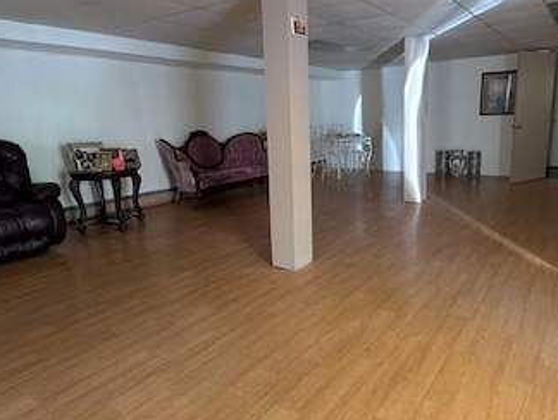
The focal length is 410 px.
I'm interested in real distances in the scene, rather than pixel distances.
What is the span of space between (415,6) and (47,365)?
165 inches

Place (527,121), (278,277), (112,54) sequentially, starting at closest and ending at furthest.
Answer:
(278,277)
(112,54)
(527,121)

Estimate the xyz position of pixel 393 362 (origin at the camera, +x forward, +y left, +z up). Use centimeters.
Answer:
(212, -62, -80)

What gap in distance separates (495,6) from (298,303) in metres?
3.61

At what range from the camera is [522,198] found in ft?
18.8

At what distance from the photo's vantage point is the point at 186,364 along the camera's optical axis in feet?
7.45

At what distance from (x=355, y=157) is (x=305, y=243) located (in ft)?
18.9

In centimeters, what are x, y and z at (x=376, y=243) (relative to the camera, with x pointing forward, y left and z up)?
(409, -102, -34)

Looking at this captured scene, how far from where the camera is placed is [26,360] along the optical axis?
2.43 m

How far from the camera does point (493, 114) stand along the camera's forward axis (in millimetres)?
7507

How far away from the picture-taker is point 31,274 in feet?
12.4

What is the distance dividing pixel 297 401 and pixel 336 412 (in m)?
0.19

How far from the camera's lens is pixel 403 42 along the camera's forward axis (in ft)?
19.1

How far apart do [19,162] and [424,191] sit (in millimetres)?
5109

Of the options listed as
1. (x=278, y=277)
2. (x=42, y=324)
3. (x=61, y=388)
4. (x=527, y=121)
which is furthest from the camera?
(x=527, y=121)

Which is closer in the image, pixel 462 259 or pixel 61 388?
pixel 61 388

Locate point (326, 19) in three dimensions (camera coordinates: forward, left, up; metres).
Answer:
(4.44, -0.56, 2.07)

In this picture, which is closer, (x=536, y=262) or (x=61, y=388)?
(x=61, y=388)

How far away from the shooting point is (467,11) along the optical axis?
4.19 metres

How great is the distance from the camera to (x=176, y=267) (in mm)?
3722

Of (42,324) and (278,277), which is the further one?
(278,277)

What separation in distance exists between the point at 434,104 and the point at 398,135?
3.18ft

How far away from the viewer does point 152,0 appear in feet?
12.4
